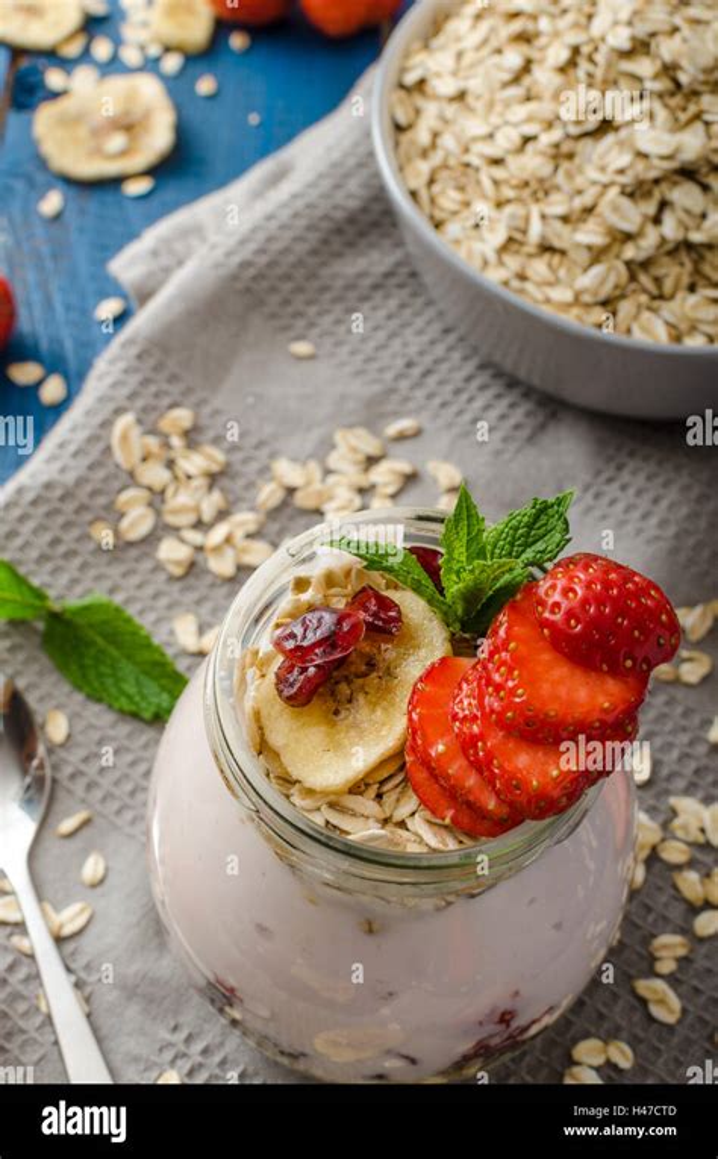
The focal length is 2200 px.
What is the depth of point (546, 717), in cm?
36.0
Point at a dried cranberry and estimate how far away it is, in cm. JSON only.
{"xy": [320, 635], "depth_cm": 37.7}
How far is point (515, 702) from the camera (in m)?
0.358
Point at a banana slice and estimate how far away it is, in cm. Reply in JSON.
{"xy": [355, 705], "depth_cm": 38.9}
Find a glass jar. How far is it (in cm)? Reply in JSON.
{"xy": [368, 909], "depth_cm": 39.1}
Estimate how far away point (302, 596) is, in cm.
39.2
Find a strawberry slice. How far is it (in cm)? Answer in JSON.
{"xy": [526, 759], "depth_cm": 36.4}
